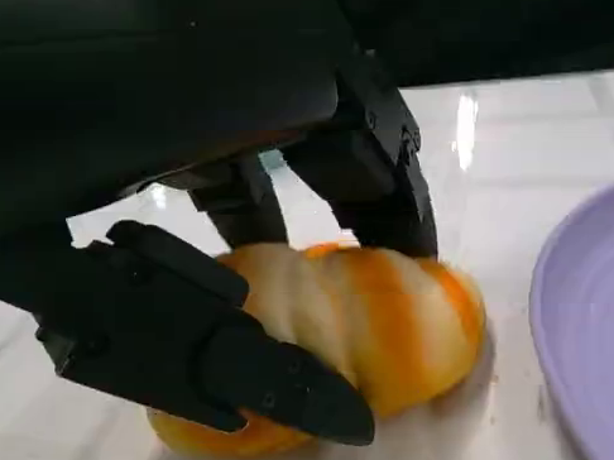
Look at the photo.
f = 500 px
Depth of the surface at [541, 192] from the viewer? I need it in cm. No need to be exact.
Answer: Roughly 24 cm
In terms of depth, which comes first from the camera: the surface at [503, 224] or the bread at [351, 329]?
Answer: The bread at [351, 329]
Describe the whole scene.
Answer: Black robotic fingers reach down over a yellow and orange striped object that looks like a bread roll. It rests on a shiny white surface, and part of a round, light purple dish is visible at the right edge.
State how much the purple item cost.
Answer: Can't tell from the photo.
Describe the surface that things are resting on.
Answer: A shiny, white surface.
is the surface at [202, 223] nearer to camera compared to the surface at [435, 339]
Write 1 for yes and 0 for no.
Answer: 0
